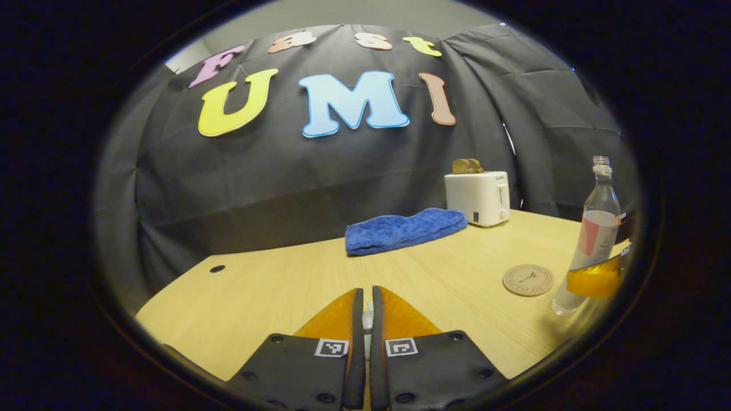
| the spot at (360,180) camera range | 59.2 cm |
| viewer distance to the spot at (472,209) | 47.3 cm |
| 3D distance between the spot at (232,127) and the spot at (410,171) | 66.7 cm |
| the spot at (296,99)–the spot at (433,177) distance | 60.8 cm |
